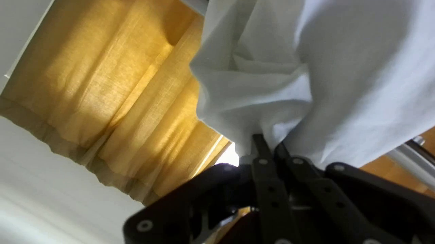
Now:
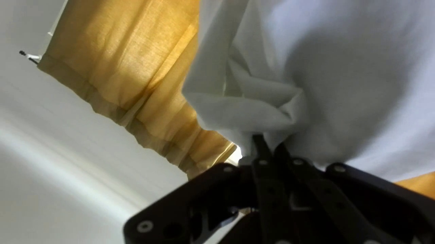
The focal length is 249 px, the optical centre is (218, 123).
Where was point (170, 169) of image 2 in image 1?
[133, 206]
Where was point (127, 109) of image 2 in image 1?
[88, 148]
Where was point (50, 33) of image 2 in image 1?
[7, 75]
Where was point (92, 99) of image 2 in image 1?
[50, 140]
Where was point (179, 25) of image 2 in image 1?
[140, 65]
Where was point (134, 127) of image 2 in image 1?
[95, 165]
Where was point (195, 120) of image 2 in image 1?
[159, 153]
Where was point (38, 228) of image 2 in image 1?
out of view
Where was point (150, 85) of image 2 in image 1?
[112, 123]
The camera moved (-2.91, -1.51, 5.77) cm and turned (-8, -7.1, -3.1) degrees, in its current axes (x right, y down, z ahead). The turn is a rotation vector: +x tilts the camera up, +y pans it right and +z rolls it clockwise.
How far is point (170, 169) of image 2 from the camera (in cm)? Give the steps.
In image 1: (133, 206)
Lens distortion: small
With the camera's turn undone = (133, 206) rotated by (8, 7.1, 3.1) degrees = (165, 163)
Disparity in y = 163 - 169 = -6 px, too small to triangulate
Depth ~ 131.4 cm
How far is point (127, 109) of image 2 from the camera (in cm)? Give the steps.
In image 1: (88, 148)
Lens distortion: small
With the camera's turn undone = (88, 148) rotated by (8, 7.1, 3.1) degrees = (125, 107)
Disparity in x = 125 - 127 = -2 px, too small to triangulate
Depth ~ 109.1 cm
